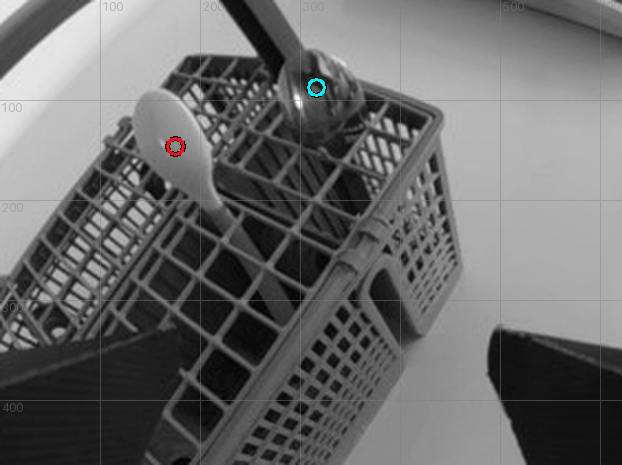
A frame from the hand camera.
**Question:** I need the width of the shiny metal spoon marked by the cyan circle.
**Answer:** 2.7 centimetres

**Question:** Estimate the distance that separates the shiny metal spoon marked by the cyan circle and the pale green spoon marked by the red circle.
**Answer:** 5.1 centimetres

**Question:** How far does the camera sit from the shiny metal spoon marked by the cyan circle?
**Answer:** 16.6 centimetres

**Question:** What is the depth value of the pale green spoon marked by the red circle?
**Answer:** 15.4 centimetres

